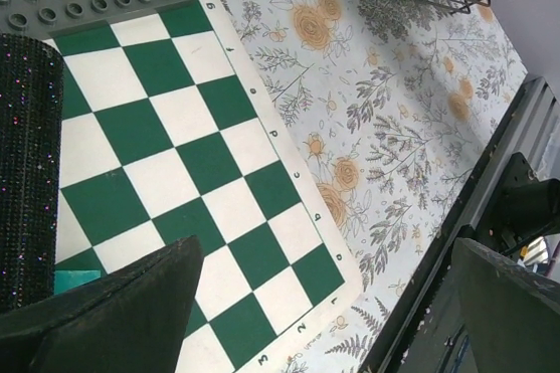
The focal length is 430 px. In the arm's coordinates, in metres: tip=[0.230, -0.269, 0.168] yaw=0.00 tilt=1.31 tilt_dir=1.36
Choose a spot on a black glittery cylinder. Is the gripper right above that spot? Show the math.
Black glittery cylinder: at (6, 170)
Spot straight below the gripper: (172, 294)
Gap right in the picture ≈ -0.095 m
Gap up in the picture ≈ 0.044 m
Picture right, in the arm's axes = (cos(yaw), sin(yaw)) = (cos(0.00), sin(0.00)) = (1.000, 0.000)
Picture up, in the arm's axes = (-sin(yaw), cos(yaw)) = (0.000, 1.000)
Move = gap right * picture right + gap up * picture up = -0.095 * (1.000, 0.000) + 0.044 * (0.000, 1.000) = (-0.095, 0.044) m
Goal = tip + move = (0.230, -0.269) + (-0.095, 0.044) = (0.135, -0.225) m
Distance to move = sqrt((-0.095)^2 + 0.044^2) = 0.105 m
Lined up (within 0.02 m)? 0.105 >= 0.02, so no
